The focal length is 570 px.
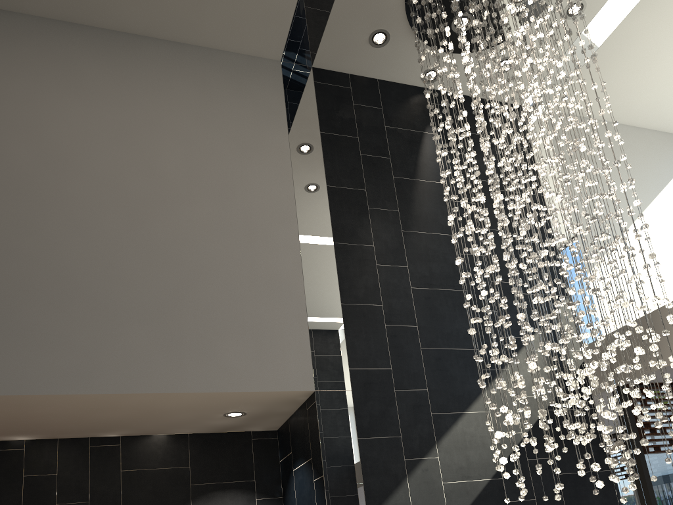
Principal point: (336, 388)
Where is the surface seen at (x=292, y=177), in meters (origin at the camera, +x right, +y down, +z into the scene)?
(-0.38, -1.80, 4.81)

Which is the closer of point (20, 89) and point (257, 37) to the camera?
point (20, 89)

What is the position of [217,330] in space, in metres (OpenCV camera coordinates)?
(-0.88, -0.43, 4.19)

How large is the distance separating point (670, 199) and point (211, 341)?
5.46 m

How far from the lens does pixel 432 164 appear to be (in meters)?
5.37

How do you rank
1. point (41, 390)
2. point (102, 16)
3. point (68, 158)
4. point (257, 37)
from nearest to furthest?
1. point (41, 390)
2. point (68, 158)
3. point (102, 16)
4. point (257, 37)

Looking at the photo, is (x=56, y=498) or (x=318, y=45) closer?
(x=56, y=498)

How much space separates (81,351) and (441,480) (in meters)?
2.78

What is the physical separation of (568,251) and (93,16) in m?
4.66

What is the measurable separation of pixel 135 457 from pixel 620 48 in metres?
5.95

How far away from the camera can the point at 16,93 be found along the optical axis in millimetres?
4246

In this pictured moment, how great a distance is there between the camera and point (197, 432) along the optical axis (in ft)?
17.1

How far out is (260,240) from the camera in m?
4.54

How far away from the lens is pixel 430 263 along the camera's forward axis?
197 inches

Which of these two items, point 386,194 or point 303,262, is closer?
point 303,262

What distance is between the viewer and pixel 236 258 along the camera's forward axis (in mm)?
4417

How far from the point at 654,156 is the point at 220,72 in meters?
4.93

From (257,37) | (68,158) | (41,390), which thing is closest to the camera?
(41,390)

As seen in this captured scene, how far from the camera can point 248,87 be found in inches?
195

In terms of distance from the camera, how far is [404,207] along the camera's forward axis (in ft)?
16.8

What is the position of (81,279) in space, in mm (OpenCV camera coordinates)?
(-1794, -765, 3982)

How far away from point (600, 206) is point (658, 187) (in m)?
2.74

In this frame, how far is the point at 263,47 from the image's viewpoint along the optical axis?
5.00 metres
